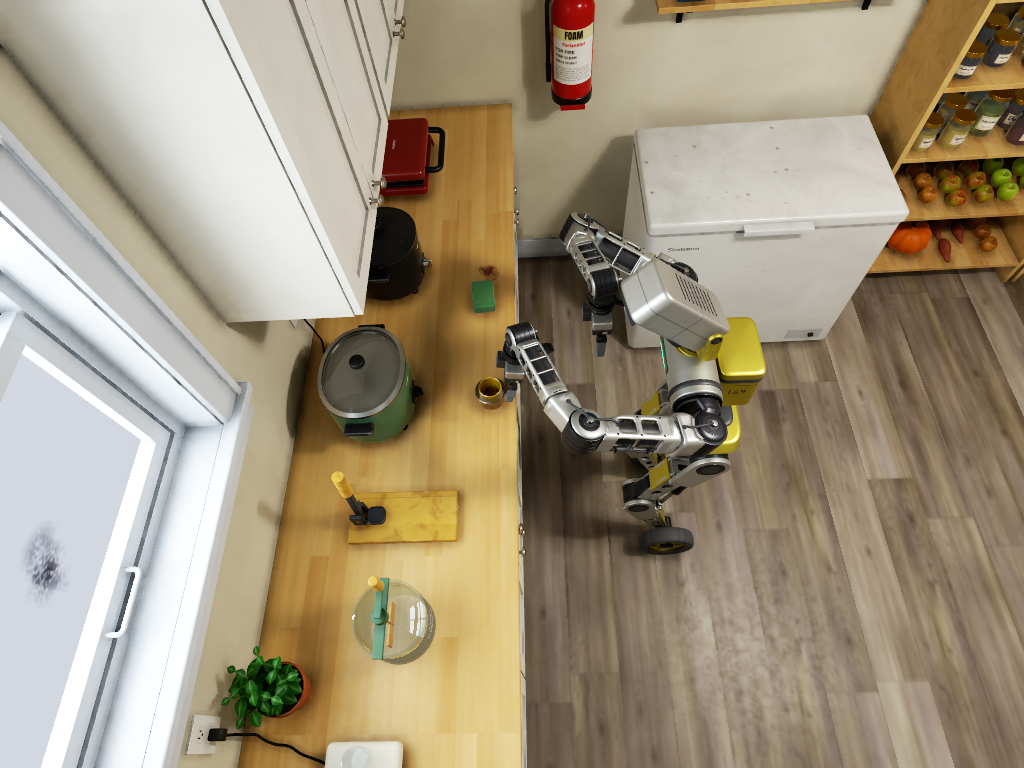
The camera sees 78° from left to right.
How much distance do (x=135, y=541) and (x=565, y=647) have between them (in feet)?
5.268

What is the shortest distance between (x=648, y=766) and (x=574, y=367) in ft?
5.278

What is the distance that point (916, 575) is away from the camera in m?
2.416

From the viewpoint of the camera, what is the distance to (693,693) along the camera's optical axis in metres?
2.270

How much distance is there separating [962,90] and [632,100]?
1.117m

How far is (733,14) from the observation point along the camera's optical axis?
222.9 cm

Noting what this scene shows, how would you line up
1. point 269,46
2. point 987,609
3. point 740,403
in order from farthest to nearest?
1. point 987,609
2. point 740,403
3. point 269,46

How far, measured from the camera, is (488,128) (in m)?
2.461

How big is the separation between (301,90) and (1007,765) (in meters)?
2.870

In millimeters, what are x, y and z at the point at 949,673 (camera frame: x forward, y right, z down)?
(2247, 1550, 1026)

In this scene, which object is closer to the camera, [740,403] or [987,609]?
[740,403]

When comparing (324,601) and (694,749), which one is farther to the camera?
(694,749)

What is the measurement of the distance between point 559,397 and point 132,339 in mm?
841

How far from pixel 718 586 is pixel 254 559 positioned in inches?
67.45

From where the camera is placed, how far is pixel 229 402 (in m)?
1.448

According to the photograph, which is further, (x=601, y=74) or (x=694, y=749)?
(x=601, y=74)

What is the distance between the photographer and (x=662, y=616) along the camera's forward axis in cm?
240.4

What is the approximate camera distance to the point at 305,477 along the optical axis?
178.8 centimetres

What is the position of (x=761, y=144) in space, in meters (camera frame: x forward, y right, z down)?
(2.411, 0.948, -0.910)

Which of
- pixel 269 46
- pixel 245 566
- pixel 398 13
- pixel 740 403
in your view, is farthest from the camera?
pixel 398 13

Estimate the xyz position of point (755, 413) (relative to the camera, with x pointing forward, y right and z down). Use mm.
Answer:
(2791, 1072, 130)

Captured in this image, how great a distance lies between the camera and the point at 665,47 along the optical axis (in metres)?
2.332

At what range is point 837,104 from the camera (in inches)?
100.34
